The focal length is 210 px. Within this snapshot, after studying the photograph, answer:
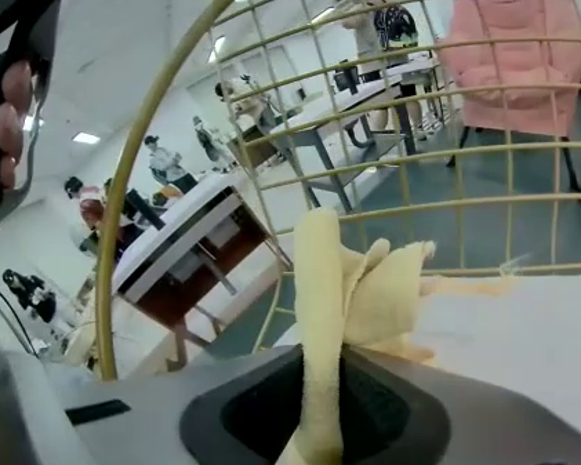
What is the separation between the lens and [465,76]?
520 mm

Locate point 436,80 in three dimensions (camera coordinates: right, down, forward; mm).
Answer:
(994, -1104, 1051)

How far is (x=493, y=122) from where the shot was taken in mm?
550

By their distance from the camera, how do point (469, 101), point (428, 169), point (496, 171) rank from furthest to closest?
point (428, 169) → point (496, 171) → point (469, 101)

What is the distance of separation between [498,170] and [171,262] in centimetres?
149.0

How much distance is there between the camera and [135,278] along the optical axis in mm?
657

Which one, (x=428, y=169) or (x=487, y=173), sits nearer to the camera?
(x=487, y=173)

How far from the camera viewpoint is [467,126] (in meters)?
0.674

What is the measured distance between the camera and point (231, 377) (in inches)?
2.53

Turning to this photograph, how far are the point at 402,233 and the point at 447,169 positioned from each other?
524 mm

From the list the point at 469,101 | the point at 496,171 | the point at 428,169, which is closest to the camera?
the point at 469,101

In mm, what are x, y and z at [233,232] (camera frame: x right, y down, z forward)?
(-308, 0, 1121)

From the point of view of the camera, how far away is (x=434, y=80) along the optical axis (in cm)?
107.3

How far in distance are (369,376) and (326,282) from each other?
0.042 metres

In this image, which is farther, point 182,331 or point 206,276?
point 206,276

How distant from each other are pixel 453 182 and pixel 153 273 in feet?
4.419

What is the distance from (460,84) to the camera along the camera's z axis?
561 mm

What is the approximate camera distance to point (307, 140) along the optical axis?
0.876 metres

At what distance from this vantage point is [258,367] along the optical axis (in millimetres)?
66

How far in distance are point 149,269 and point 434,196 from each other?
1.229 m

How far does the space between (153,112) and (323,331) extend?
0.195 meters

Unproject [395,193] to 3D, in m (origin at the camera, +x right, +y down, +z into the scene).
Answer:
(0.561, -0.214, 1.013)
